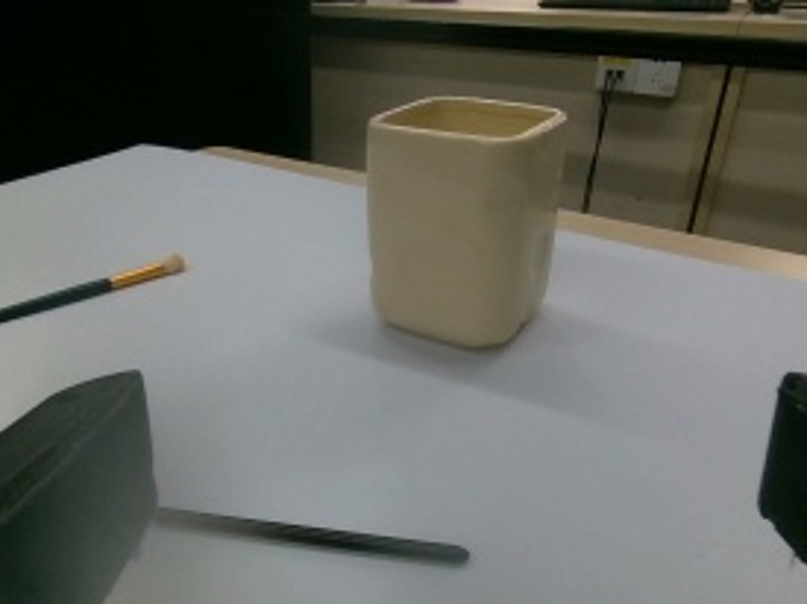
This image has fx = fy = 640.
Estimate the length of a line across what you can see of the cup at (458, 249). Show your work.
Actual size ≈ 13.5 cm
Edge pixels: (453, 341), (468, 98)
Size in pixels = sqrt((468 - 453)^2 + (341 - 98)^2) = 243 px
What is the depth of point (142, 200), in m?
0.540
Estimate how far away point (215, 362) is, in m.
0.327
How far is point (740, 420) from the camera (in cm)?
28.6
